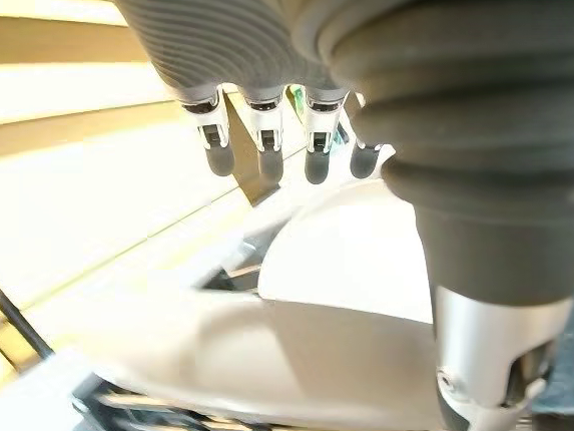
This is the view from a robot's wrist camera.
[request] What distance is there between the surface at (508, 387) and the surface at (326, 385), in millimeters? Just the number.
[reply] 66
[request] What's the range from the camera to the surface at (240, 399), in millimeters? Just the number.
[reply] 128
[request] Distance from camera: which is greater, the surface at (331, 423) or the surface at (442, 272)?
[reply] surface at (331, 423)
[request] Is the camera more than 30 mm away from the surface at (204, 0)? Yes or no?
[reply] yes
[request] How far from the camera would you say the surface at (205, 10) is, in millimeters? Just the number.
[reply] 72
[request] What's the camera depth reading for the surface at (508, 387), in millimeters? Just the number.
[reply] 66
